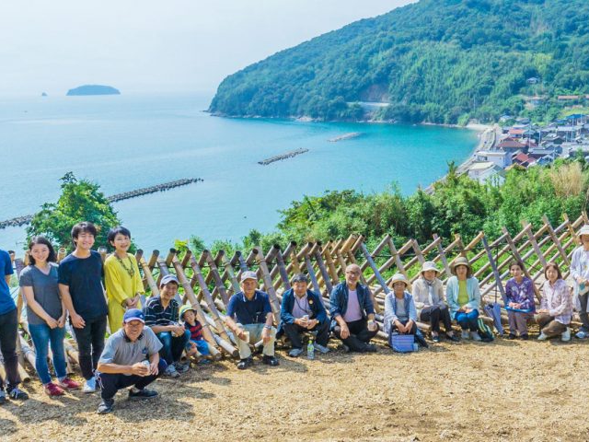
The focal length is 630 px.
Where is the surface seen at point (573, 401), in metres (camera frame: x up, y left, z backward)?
(-1.38, -2.14, -4.61)

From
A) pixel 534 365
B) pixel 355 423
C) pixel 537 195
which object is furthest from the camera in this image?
pixel 537 195

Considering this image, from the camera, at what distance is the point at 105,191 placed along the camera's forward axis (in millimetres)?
64725

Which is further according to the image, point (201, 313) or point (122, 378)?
point (201, 313)

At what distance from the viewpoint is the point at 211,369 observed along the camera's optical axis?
574 cm

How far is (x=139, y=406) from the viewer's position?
488 cm

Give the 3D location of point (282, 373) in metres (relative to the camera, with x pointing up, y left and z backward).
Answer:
(-1.35, 0.10, -5.63)

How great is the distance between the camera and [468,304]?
6.41 meters

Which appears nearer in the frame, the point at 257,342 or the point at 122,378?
the point at 122,378

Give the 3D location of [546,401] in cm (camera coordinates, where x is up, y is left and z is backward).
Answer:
(-139, -193, -464)

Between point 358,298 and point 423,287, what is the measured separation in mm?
764

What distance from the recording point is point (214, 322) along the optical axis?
635cm

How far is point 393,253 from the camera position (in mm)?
7564

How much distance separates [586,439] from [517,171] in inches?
638

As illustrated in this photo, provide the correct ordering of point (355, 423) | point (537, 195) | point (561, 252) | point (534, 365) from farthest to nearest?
point (537, 195), point (561, 252), point (534, 365), point (355, 423)

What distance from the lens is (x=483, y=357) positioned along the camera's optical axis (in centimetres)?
582

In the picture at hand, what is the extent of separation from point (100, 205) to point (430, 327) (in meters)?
23.4

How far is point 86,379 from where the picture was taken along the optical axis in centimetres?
523

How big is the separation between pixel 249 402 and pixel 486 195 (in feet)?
46.2

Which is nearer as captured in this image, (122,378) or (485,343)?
(122,378)

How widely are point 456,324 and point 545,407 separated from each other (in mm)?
2121

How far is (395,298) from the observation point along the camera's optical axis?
20.6 feet

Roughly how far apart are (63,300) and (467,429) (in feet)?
10.3
